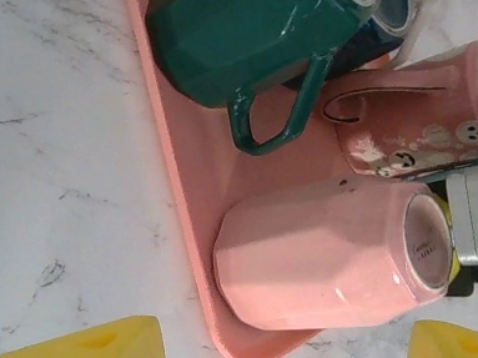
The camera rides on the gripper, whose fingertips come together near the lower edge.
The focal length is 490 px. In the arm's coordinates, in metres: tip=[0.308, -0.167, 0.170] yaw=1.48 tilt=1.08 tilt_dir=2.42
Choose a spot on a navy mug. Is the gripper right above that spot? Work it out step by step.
Navy mug: at (380, 36)
Spot straight below the gripper: (2, 333)
Offset right in the picture ~ 0.161 m
Offset up in the picture ~ 0.180 m
Picture right, in the arm's axes = (cos(yaw), sin(yaw)) = (cos(1.48), sin(1.48)) = (0.091, 0.996)
Picture up, in the arm's axes = (-sin(yaw), cos(yaw)) = (-0.996, 0.091)
Move = offset right * picture right + offset up * picture up = 0.161 * (0.091, 0.996) + 0.180 * (-0.996, 0.091) = (-0.165, 0.177) m
New position = tip + move = (0.308, -0.167) + (-0.165, 0.177) = (0.143, 0.010) m
Distance to move = sqrt((-0.165)**2 + 0.177**2) = 0.242 m
Lined up (within 0.02 m)? 0.242 >= 0.02, so no
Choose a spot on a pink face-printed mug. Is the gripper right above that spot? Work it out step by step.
Pink face-printed mug: at (427, 115)
Spot straight below the gripper: (2, 333)
Offset right in the picture ~ 0.223 m
Offset up in the picture ~ 0.148 m
Picture right, in the arm's axes = (cos(yaw), sin(yaw)) = (cos(1.48), sin(1.48)) = (0.091, 0.996)
Picture up, in the arm's axes = (-sin(yaw), cos(yaw)) = (-0.996, 0.091)
Move = offset right * picture right + offset up * picture up = 0.223 * (0.091, 0.996) + 0.148 * (-0.996, 0.091) = (-0.127, 0.236) m
New position = tip + move = (0.308, -0.167) + (-0.127, 0.236) = (0.181, 0.069) m
Distance to move = sqrt((-0.127)**2 + 0.236**2) = 0.268 m
Lined up (within 0.02 m)? 0.268 >= 0.02, so no
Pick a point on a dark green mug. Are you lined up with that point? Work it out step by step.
Dark green mug: at (263, 11)
Spot straight below the gripper: (2, 333)
Offset right in the picture ~ 0.064 m
Offset up in the picture ~ 0.147 m
Picture right, in the arm's axes = (cos(yaw), sin(yaw)) = (cos(1.48), sin(1.48)) = (0.091, 0.996)
Picture up, in the arm's axes = (-sin(yaw), cos(yaw)) = (-0.996, 0.091)
Move = offset right * picture right + offset up * picture up = 0.064 * (0.091, 0.996) + 0.147 * (-0.996, 0.091) = (-0.141, 0.077) m
New position = tip + move = (0.308, -0.167) + (-0.141, 0.077) = (0.167, -0.090) m
Distance to move = sqrt((-0.141)**2 + 0.077**2) = 0.161 m
Lined up (within 0.02 m)? 0.161 >= 0.02, so no
